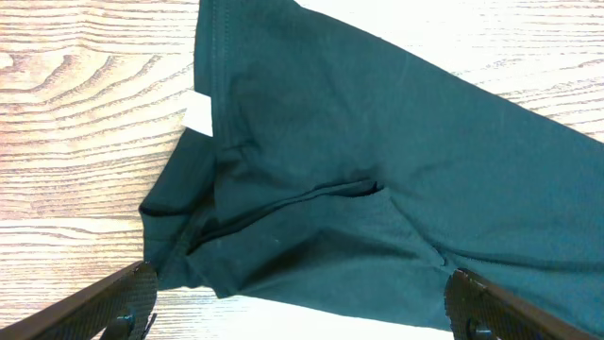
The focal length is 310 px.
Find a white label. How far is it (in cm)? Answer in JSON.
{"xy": [198, 114], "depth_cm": 23.1}
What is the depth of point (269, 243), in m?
0.247
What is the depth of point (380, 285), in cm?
25.5
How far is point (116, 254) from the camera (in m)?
0.249
